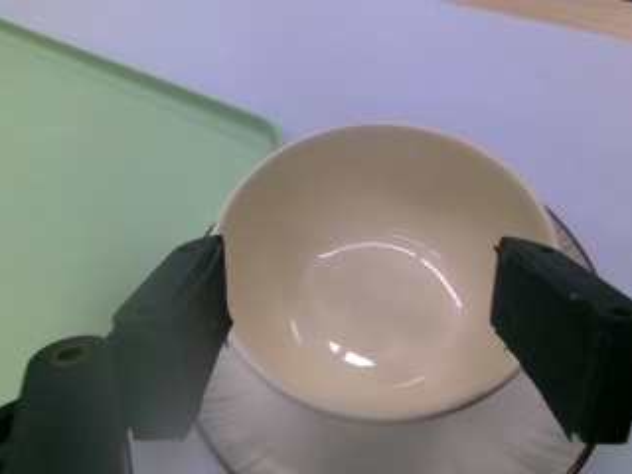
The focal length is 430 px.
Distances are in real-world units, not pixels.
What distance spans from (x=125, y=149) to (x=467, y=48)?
268 mm

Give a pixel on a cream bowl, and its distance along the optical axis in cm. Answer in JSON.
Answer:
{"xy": [368, 198], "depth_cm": 19.8}

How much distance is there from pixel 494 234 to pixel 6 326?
24.7 centimetres

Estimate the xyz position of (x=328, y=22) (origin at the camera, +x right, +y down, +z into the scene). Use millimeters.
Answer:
(12, -188, 375)

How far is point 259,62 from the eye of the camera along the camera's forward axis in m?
0.349

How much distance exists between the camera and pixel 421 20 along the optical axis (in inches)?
14.38

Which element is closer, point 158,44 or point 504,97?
point 504,97

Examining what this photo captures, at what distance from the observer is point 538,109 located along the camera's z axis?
0.288 metres

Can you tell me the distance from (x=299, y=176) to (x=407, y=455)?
0.406 feet

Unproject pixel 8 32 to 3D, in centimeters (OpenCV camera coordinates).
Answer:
(-28.7, -19.1, 40.2)

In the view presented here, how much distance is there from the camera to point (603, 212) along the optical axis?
0.237 m

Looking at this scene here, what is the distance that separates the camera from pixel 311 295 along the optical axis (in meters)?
0.207

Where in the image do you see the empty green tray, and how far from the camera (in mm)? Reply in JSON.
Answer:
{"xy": [22, 198], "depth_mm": 279}

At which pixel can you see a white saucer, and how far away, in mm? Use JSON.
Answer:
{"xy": [496, 435], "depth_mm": 173}

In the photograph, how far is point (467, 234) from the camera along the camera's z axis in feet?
0.623

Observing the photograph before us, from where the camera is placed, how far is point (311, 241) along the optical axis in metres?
0.202

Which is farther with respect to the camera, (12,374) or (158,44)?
(158,44)

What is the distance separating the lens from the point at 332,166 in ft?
0.619

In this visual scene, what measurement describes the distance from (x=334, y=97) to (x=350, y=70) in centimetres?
3.5

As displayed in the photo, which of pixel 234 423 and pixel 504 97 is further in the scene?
pixel 504 97
